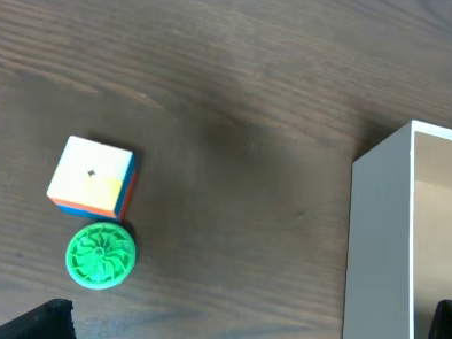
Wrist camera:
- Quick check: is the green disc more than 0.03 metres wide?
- yes
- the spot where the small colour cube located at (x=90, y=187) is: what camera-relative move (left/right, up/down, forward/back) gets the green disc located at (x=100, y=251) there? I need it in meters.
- 0.003 metres to the left, 0.049 metres up, 0.011 metres back
